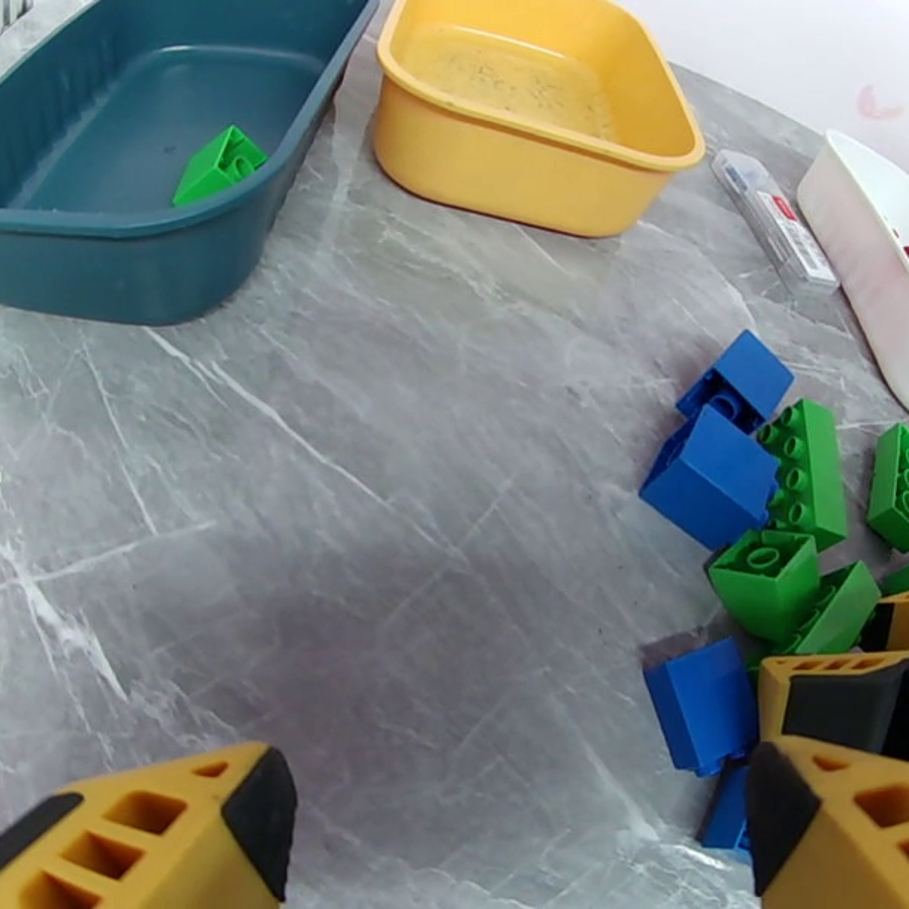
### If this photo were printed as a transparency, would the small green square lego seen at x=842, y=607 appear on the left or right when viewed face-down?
left

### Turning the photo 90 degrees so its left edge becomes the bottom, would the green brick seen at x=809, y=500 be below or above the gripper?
above

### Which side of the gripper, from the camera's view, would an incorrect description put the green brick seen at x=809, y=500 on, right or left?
left

